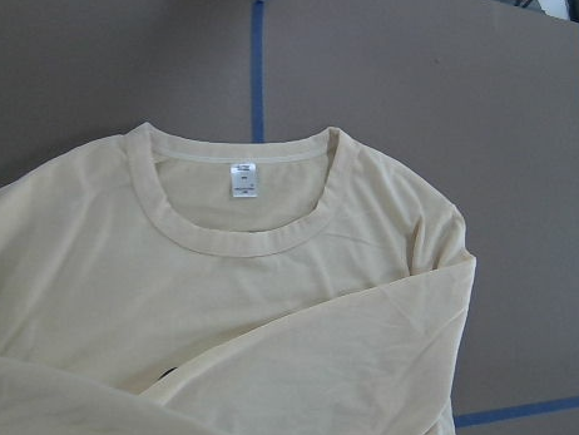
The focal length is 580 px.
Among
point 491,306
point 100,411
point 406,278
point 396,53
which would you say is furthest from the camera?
point 396,53

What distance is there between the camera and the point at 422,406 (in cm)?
42.3

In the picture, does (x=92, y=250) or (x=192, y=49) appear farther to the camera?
(x=192, y=49)

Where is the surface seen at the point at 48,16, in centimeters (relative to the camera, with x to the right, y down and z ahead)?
(-16.1, -13.4, 39.0)

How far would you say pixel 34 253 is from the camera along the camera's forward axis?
13.32 inches

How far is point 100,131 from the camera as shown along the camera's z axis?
1.251ft

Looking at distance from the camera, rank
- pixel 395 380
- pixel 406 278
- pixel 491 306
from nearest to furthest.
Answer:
pixel 395 380 → pixel 406 278 → pixel 491 306

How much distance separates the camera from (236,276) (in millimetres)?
384

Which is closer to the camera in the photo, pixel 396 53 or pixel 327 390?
pixel 327 390

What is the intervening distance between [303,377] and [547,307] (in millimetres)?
251

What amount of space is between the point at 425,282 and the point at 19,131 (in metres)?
0.310

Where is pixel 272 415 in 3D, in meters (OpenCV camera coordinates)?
(-0.011, 0.125, 0.368)

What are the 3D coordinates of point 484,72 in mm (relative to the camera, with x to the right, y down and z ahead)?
(192, -144, 576)

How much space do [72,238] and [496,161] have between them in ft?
1.253

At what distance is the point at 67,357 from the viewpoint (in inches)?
12.82

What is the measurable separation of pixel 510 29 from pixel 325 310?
395 millimetres

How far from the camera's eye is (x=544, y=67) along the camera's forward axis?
62.3cm

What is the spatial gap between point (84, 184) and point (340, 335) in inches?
7.82

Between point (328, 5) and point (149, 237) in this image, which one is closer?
point (149, 237)

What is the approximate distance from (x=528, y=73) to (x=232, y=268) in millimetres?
406

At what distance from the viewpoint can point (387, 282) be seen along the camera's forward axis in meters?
0.444

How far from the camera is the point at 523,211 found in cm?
53.7

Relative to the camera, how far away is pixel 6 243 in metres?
0.334
